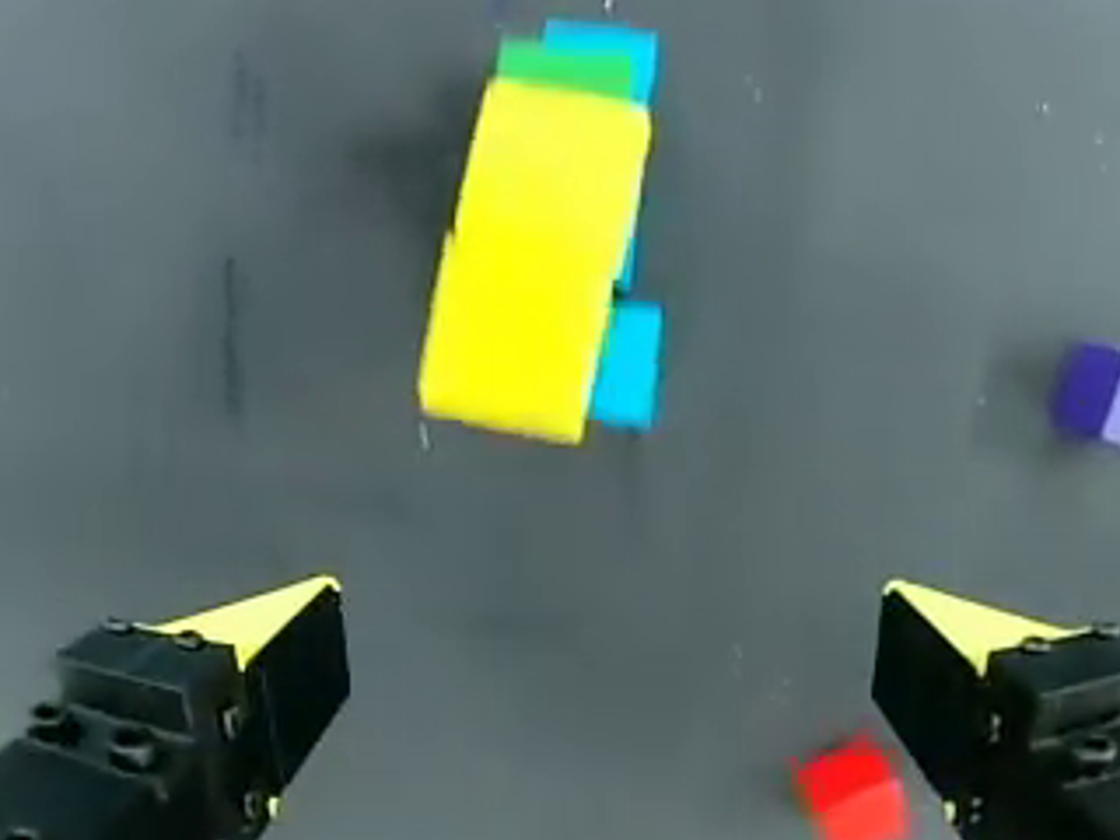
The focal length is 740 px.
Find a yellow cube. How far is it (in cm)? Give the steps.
Pixel: (516, 327)
Edges: (495, 430), (535, 238)
Size in the image = √((535 - 495)² + (430 - 238)²) = 196 px
True size ≈ 3.5 cm
Distance from the camera = focal length · true size / size in the image = 740 · 3.5 / 196 = 13.2 cm
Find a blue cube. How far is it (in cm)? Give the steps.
Pixel: (624, 397)
Edges: (620, 423), (640, 302)
Size in the image = √((640 - 620)² + (423 - 302)²) = 123 px
True size ≈ 3.2 cm
Distance from the camera = focal length · true size / size in the image = 740 · 3.2 / 123 = 19.3 cm
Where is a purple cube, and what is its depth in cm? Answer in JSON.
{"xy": [1114, 397], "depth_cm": 19.4}
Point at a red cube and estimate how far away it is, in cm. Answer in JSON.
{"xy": [848, 789], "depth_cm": 21.1}
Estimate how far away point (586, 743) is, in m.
0.23
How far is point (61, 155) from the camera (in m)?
0.21
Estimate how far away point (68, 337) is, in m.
0.21
